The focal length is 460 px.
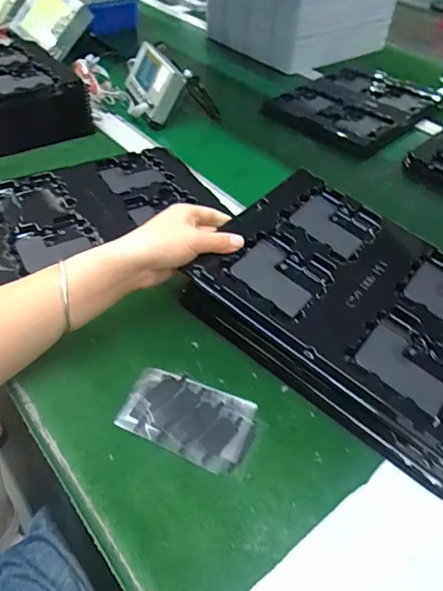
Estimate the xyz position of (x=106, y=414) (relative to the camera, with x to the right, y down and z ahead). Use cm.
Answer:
(-9.9, 10.1, 39.1)

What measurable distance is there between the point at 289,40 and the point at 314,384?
0.78 m

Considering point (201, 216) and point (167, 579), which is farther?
point (201, 216)

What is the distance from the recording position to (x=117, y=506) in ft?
1.11

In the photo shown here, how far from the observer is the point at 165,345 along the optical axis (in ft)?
1.47

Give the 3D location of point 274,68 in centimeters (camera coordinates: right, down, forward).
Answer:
(11.2, -47.9, 96.4)

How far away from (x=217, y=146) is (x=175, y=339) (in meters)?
0.42

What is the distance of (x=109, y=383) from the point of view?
0.41 meters

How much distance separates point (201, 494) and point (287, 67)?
34.47 inches

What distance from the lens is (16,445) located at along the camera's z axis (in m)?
1.15

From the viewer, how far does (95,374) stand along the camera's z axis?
1.378 ft

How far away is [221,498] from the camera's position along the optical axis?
0.35 m

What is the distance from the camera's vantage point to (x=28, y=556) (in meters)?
0.53

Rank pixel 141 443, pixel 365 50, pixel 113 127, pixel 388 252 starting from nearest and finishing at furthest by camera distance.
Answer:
pixel 141 443
pixel 388 252
pixel 113 127
pixel 365 50

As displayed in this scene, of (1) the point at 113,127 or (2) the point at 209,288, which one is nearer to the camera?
(2) the point at 209,288

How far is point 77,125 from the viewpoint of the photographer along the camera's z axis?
28.82 inches

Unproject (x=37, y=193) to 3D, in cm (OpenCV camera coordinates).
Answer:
(-24.8, -13.8, 61.2)

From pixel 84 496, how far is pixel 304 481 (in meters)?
0.17

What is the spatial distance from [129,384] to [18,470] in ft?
3.07

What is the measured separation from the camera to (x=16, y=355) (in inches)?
14.86

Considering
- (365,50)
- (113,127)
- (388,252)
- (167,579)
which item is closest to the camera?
(167,579)

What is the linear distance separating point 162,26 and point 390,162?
76.4 centimetres

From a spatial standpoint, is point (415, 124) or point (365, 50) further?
point (365, 50)
